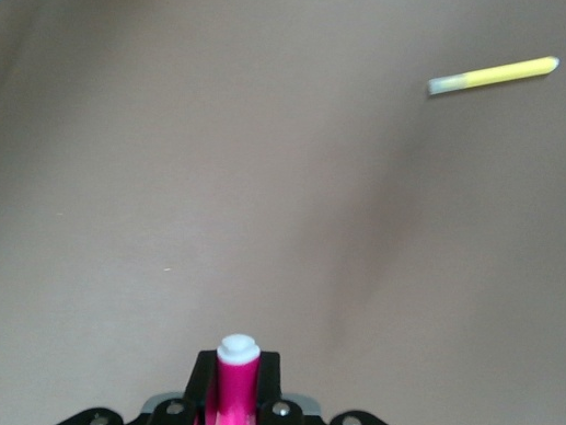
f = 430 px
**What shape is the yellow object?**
It is long, thin and roughly cylindrical, like a stick.

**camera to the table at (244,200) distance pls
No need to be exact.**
46 cm.

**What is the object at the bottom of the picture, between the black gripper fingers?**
A pink marker or pen with a white end

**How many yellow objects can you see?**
There is one yellow object.

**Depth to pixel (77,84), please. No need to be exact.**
45 cm.

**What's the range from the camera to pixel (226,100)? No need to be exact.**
46 cm.

